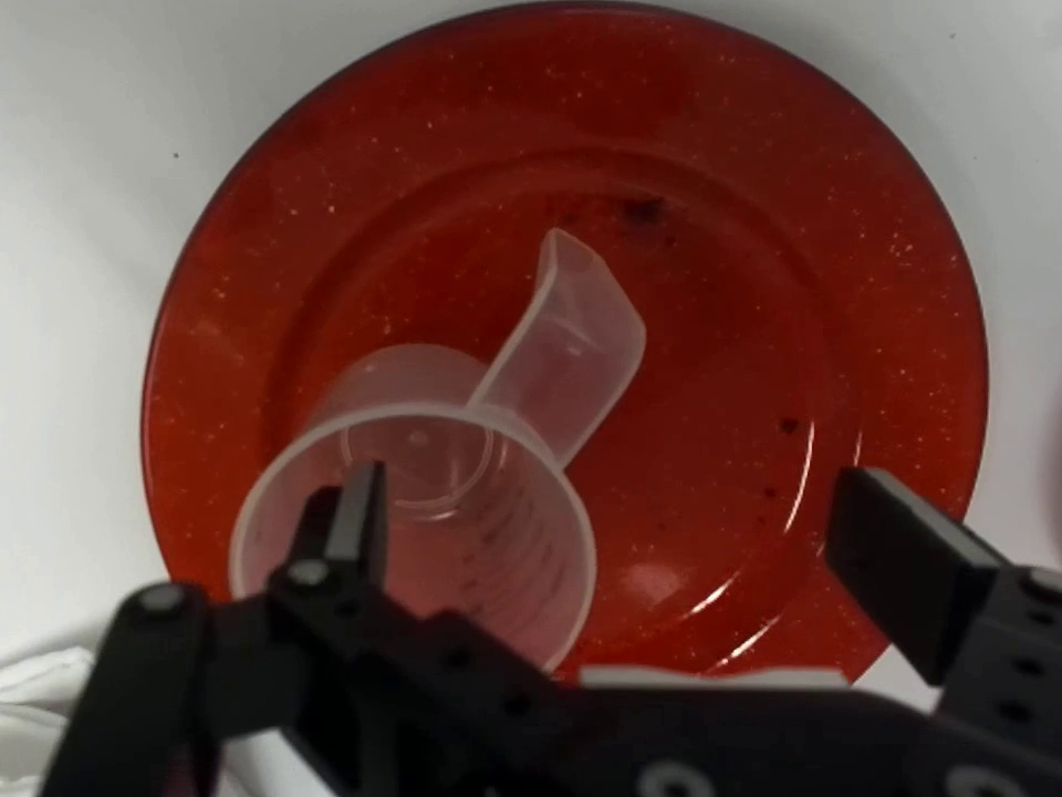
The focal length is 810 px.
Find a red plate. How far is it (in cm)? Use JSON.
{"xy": [615, 123], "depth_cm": 22.2}
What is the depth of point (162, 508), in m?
0.244
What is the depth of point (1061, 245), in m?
0.261
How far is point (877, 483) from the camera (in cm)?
14.8
